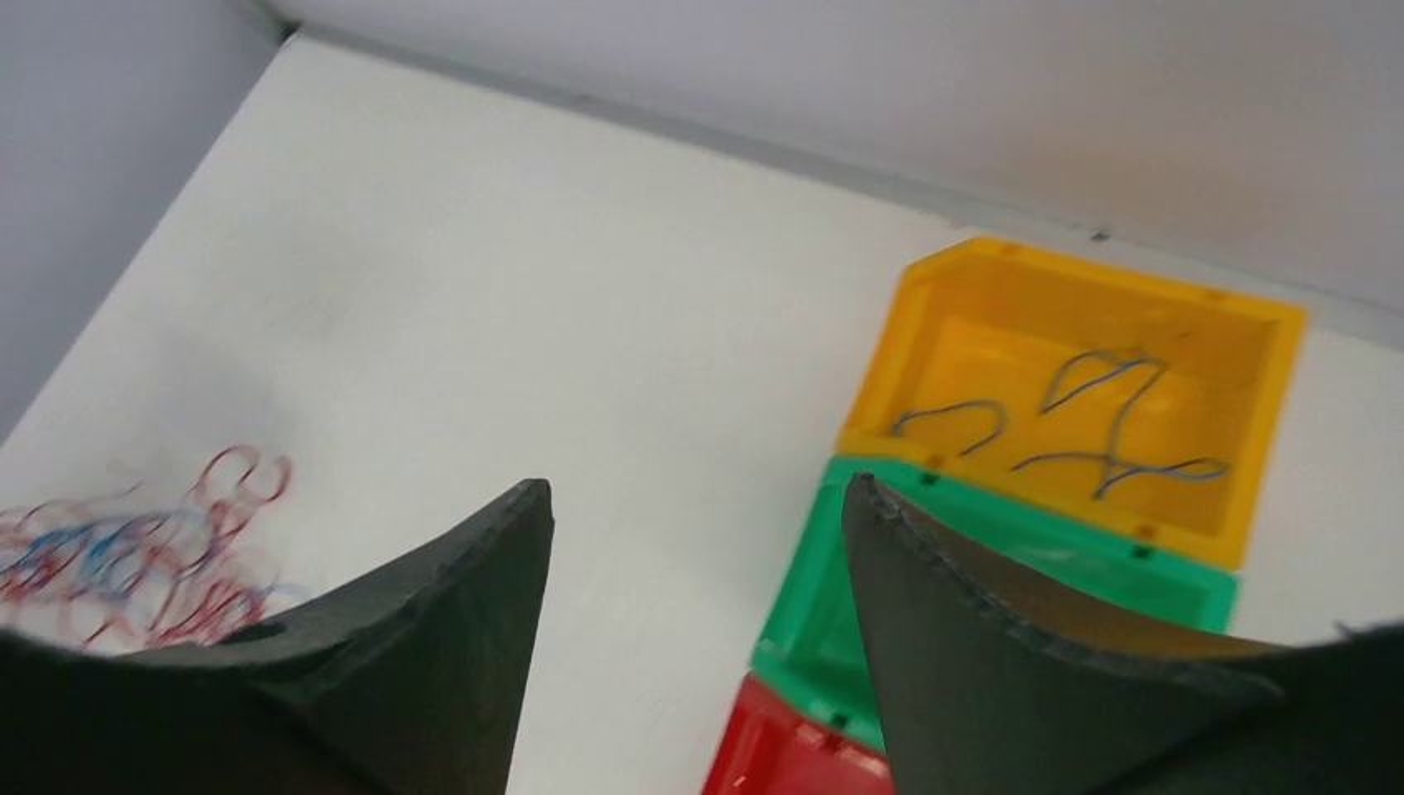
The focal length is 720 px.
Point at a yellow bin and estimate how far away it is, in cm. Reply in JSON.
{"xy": [1075, 381], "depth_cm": 39.3}
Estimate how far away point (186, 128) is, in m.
0.73
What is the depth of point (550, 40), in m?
0.53
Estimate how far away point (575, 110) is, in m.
0.57
